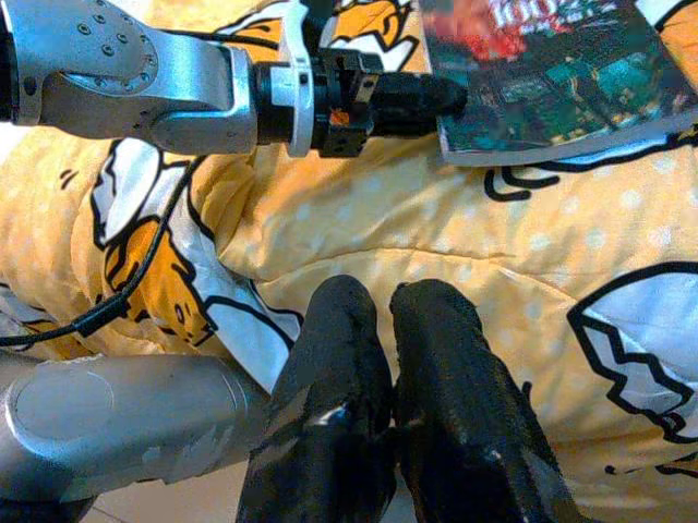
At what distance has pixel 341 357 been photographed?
0.068m

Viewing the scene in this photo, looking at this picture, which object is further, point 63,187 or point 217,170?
point 63,187

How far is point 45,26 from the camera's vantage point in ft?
0.636

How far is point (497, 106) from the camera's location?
0.966 ft

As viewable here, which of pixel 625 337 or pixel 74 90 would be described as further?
pixel 625 337

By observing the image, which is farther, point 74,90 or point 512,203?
point 512,203

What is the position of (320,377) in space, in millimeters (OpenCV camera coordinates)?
(-4, 17, 65)

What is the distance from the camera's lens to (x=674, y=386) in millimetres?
237

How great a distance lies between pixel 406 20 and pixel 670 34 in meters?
0.205

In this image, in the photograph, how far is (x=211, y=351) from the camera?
393mm

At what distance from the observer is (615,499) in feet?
1.104

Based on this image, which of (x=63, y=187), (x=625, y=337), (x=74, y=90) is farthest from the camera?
(x=63, y=187)

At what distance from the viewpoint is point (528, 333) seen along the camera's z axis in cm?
26.5

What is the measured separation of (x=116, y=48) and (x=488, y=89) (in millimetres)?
228

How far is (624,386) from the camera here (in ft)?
0.810

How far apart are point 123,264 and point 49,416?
161 mm

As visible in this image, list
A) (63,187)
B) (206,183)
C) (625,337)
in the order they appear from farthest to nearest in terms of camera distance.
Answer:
1. (63,187)
2. (206,183)
3. (625,337)

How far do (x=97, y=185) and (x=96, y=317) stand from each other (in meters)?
0.188

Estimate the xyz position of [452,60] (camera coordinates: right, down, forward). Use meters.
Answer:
(0.076, -0.149, 0.330)

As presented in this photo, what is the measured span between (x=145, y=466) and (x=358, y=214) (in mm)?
236

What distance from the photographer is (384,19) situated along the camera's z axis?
41.2 cm

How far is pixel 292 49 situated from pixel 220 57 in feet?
0.135

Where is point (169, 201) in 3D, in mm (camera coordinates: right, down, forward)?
(-149, -48, 363)
